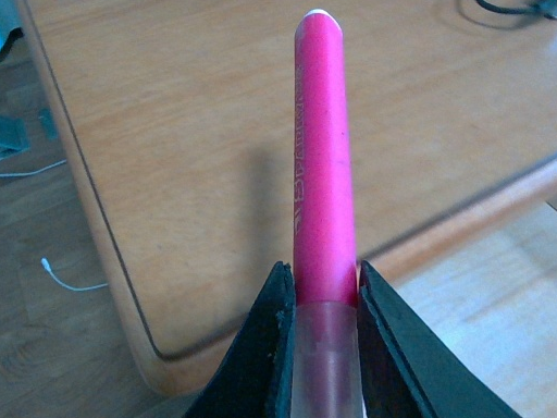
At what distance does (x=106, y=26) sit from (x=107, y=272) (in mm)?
210

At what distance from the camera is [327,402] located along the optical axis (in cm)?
8.7

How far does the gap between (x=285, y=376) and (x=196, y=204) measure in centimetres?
16.0

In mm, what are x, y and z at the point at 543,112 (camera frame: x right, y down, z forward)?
(157, -57, 255)

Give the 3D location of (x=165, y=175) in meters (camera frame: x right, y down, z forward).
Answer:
(-0.060, -0.018, 0.231)

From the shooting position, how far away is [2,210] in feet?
2.87

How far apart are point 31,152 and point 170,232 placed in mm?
911

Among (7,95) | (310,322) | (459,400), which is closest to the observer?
(459,400)

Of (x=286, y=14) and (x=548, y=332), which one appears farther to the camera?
(x=548, y=332)

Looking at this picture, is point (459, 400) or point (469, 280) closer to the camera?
point (459, 400)

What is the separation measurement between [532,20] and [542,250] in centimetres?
22.8

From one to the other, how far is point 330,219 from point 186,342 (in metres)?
0.10

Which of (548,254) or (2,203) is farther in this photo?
(2,203)

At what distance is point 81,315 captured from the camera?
75.1cm

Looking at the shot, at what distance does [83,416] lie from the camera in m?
0.65

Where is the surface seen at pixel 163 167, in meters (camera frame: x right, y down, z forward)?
(-0.062, -0.023, 0.235)

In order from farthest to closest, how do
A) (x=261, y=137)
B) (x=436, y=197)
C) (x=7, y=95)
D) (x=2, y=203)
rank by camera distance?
(x=7, y=95)
(x=2, y=203)
(x=261, y=137)
(x=436, y=197)

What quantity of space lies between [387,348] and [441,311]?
34.9 cm

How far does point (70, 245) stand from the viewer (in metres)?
0.83

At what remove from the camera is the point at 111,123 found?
0.26 meters

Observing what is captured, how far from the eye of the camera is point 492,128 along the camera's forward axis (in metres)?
0.25

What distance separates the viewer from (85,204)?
228mm

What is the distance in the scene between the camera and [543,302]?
1.307ft
